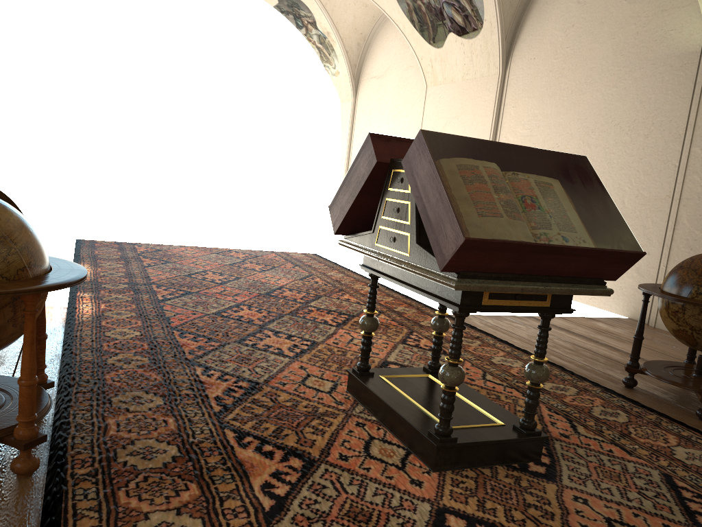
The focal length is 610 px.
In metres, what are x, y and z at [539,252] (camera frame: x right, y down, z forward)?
(1.00, -0.12, 3.23)

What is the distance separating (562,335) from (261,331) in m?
3.96

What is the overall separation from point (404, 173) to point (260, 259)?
24.8 ft

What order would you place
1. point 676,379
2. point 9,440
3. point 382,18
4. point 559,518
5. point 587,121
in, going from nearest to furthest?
point 9,440 → point 559,518 → point 676,379 → point 587,121 → point 382,18

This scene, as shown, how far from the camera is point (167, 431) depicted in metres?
3.67

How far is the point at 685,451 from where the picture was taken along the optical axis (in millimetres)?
4310

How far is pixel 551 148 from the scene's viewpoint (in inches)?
449

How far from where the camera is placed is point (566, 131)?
11058 mm

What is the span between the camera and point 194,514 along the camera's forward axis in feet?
9.36

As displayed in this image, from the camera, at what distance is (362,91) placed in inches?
763

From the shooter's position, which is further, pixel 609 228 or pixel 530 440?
pixel 530 440

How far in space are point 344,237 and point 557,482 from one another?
2.22 meters

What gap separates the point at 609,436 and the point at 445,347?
2.20 m

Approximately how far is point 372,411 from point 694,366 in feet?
11.7

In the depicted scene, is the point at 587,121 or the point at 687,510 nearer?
the point at 687,510

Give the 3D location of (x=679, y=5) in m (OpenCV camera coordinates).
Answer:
(4.88, -4.02, 9.05)

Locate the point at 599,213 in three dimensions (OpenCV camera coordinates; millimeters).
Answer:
(1467, -369, 3587)

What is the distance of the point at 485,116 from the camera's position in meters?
13.2

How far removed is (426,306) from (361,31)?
12.8m

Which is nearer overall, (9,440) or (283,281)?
(9,440)

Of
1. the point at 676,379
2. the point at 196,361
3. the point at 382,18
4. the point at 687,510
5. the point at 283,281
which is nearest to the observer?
the point at 687,510

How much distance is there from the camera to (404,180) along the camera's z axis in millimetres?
3783

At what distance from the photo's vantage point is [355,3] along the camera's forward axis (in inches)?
691
